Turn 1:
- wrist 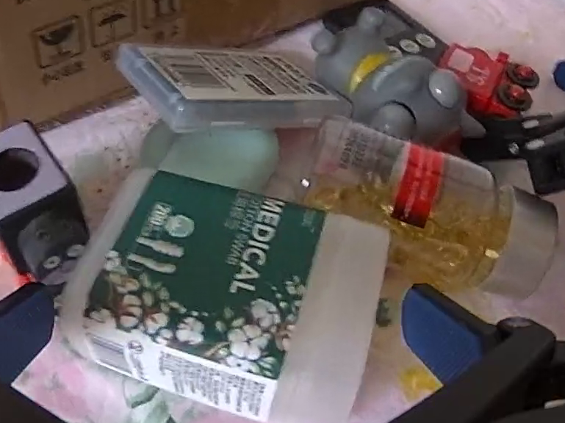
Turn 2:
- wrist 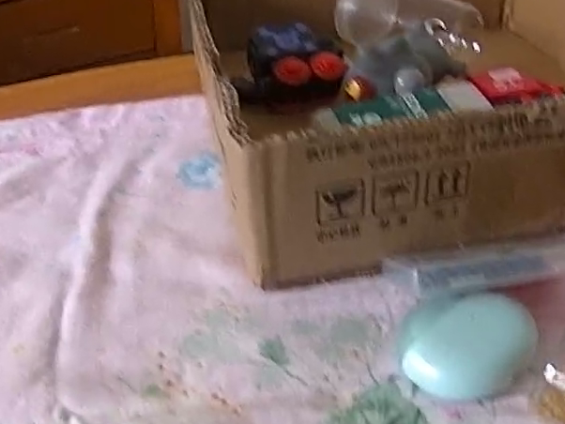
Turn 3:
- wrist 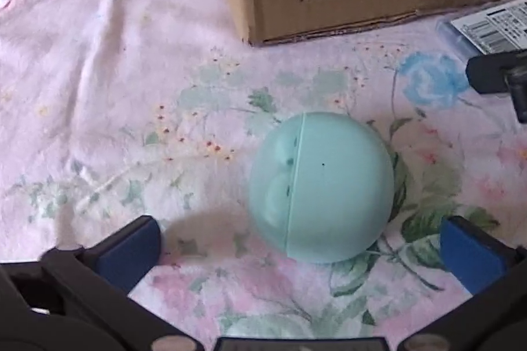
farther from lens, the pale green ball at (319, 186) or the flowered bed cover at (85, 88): The flowered bed cover
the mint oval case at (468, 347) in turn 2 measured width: 5.6 centimeters
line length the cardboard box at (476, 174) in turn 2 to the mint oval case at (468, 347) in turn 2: 8.3 centimeters
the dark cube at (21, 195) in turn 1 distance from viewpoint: 15.1 centimeters
